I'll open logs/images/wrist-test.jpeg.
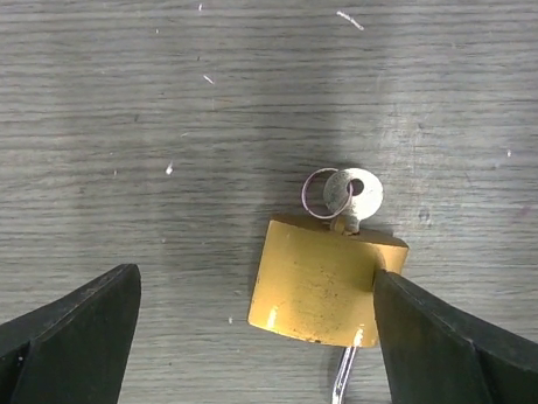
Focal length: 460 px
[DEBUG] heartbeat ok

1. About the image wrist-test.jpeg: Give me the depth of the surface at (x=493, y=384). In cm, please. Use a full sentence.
From where the picture was taken, the surface at (x=493, y=384) is about 7.2 centimeters away.
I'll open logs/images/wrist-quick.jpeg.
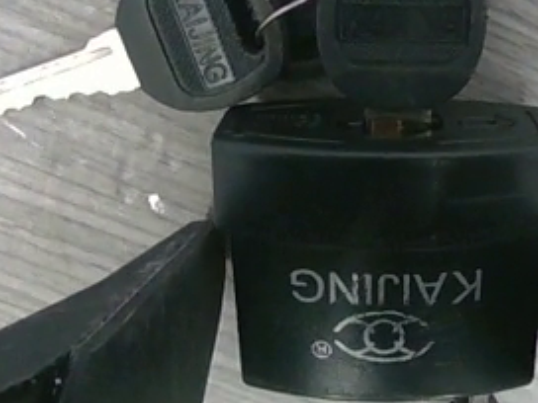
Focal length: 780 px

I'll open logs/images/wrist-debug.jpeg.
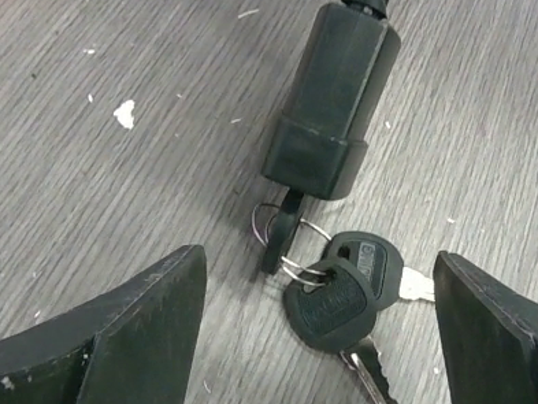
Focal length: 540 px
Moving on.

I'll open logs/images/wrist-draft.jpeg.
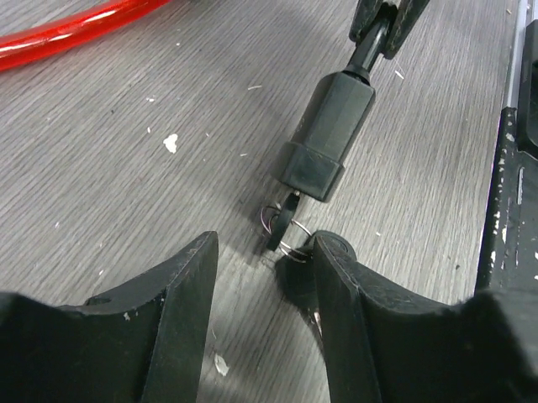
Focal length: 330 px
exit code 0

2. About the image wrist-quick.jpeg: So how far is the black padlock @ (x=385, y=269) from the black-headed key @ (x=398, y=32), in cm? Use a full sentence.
A string stretched from the black padlock @ (x=385, y=269) to the black-headed key @ (x=398, y=32) would measure 3.7 centimeters.
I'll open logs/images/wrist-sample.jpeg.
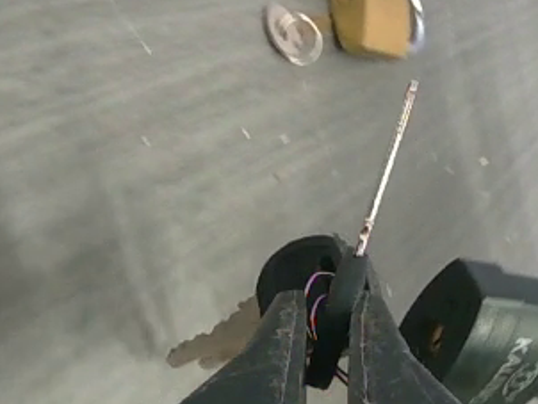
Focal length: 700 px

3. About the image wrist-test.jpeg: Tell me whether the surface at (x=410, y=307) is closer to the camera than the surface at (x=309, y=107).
Yes.
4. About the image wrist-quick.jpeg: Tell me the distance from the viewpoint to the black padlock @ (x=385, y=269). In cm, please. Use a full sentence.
The black padlock @ (x=385, y=269) appears at a camera distance of 12.2 centimeters.
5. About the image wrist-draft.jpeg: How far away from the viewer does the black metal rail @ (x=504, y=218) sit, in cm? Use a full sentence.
Looking through the camera, the black metal rail @ (x=504, y=218) is about 22.7 centimeters away.
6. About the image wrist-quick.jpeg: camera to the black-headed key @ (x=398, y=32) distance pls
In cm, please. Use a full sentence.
The camera is separated from the black-headed key @ (x=398, y=32) by 11.6 centimeters.
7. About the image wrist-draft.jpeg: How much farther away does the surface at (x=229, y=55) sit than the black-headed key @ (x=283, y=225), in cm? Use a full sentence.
The surface at (x=229, y=55) is more remote from the camera than the black-headed key @ (x=283, y=225) by 6.0 centimeters.
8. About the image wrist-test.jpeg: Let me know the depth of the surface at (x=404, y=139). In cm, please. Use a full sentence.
Seen from the camera, the surface at (x=404, y=139) lies at a depth of 15.7 centimeters.
